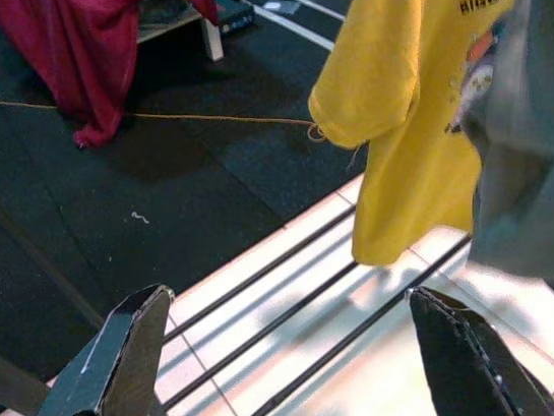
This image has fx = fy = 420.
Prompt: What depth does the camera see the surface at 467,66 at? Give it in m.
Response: 0.457 meters.

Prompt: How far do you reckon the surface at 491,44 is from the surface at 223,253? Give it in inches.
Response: 28.7 inches.

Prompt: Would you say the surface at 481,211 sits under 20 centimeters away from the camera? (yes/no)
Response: No.

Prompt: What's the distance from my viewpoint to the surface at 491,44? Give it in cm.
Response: 44.2 centimeters.

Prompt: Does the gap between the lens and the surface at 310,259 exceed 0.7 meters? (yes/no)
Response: Yes.

